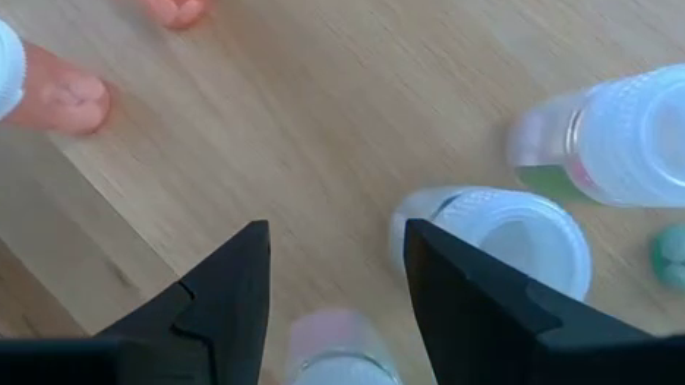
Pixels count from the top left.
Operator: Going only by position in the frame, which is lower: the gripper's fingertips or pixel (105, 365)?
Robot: Pixel (105, 365)
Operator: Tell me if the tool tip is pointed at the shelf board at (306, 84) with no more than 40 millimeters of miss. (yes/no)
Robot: Yes
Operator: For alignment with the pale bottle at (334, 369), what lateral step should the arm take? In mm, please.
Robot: Left by 3 millimeters
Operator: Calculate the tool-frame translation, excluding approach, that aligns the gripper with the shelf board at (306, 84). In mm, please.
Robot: Left by 9 millimeters, then up by 22 millimeters
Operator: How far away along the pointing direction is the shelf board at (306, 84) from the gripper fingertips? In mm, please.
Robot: About 66 millimeters
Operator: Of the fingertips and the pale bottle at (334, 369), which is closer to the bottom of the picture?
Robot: The pale bottle at (334, 369)
